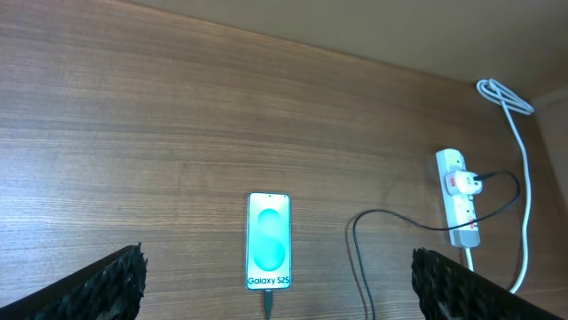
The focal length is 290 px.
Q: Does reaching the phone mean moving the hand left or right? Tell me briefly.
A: From what I can see, left.
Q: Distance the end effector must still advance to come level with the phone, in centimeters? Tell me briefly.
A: Something like 29.9 cm.
